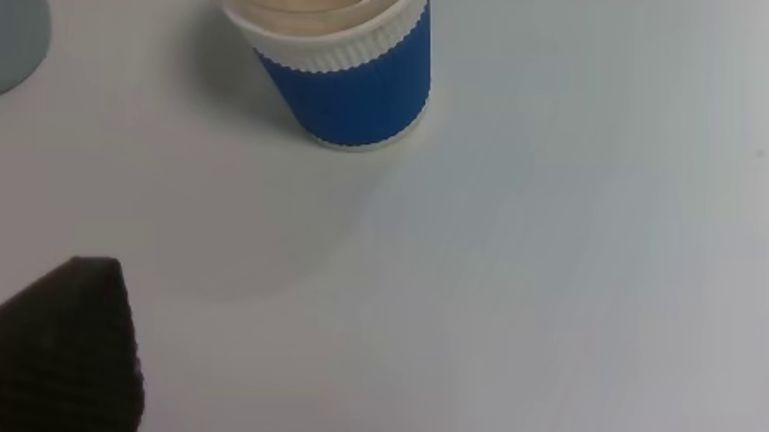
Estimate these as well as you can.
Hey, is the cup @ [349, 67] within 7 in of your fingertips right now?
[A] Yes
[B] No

B

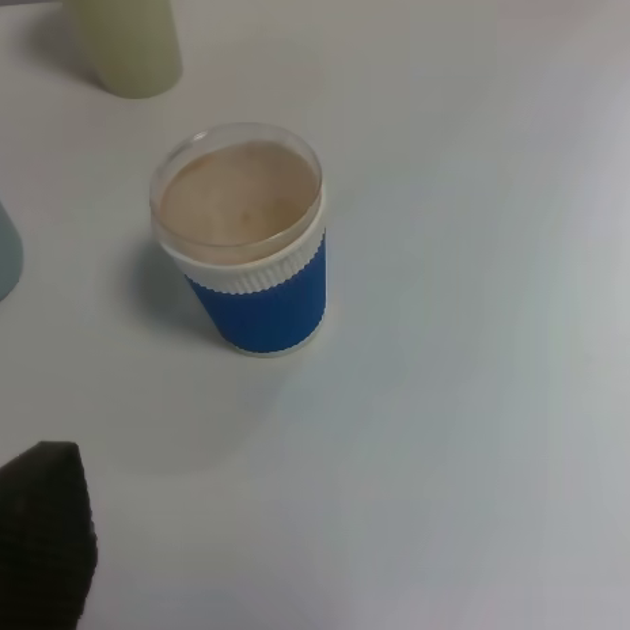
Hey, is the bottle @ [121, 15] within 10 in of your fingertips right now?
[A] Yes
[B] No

B

